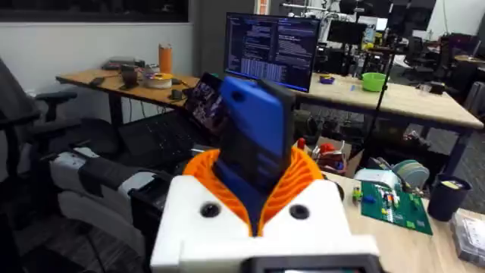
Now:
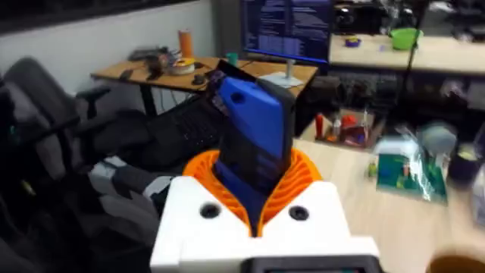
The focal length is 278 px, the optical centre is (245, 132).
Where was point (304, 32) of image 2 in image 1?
[287, 60]
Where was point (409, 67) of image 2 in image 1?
[378, 107]
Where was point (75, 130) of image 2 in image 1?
[30, 131]
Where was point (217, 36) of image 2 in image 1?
[195, 59]
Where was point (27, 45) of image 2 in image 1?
out of view
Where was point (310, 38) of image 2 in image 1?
[292, 65]
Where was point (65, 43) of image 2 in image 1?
[33, 41]
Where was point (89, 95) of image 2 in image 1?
[52, 97]
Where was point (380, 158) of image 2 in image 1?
[362, 183]
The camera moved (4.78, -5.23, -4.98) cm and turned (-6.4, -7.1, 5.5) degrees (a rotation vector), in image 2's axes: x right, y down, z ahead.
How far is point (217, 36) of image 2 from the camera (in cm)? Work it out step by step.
In image 1: (195, 59)
Lens distortion: small
With the camera's turn undone = (195, 59) rotated by (6.4, 7.1, -5.5) degrees = (220, 30)
Shift in y = 30 − 36 = -6 px, too small to triangulate
Depth ≈ 332.4 cm
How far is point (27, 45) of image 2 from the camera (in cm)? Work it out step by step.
In image 1: out of view, so can't triangulate
Depth ≈ 174.3 cm
